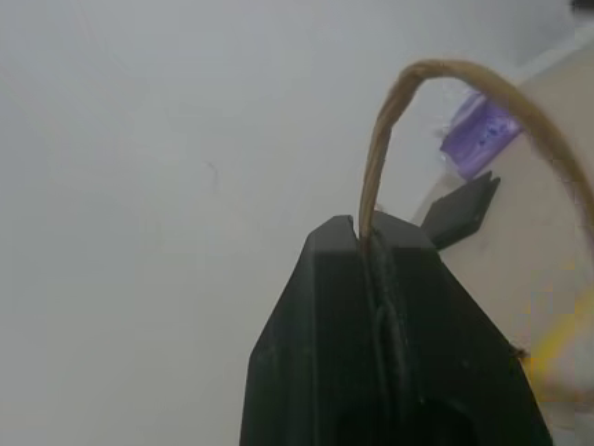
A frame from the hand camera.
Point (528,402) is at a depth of 0.060 m.
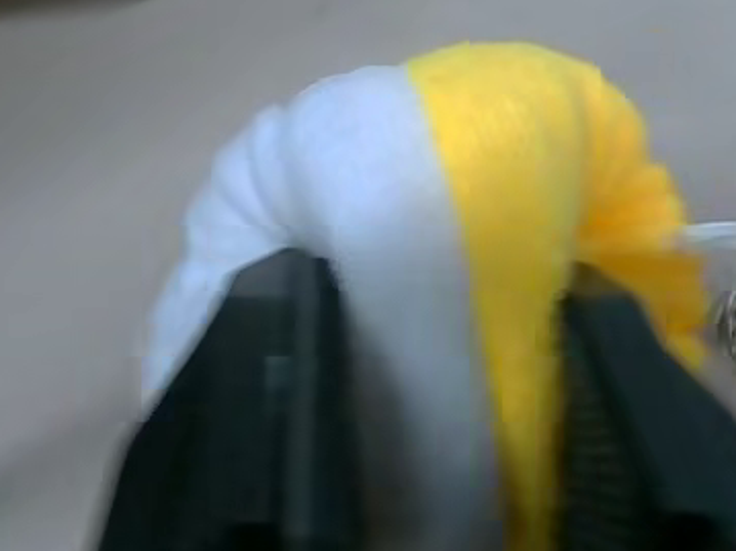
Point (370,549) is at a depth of 0.081 m.
